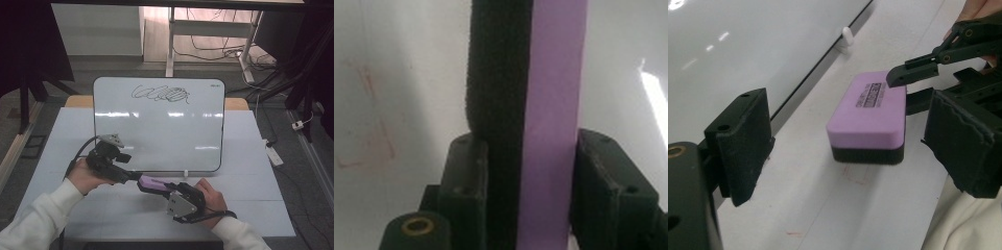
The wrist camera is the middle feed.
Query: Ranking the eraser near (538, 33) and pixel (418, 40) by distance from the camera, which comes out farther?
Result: Pixel (418, 40).
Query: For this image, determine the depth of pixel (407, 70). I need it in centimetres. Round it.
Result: Roughly 18 centimetres.
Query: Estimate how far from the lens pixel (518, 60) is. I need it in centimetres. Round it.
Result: Roughly 9 centimetres.
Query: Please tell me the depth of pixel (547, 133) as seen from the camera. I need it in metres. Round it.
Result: Roughly 0.09 metres.
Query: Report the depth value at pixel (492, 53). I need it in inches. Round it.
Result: Roughly 4 inches.
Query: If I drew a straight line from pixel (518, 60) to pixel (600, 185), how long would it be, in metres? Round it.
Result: Roughly 0.03 metres.
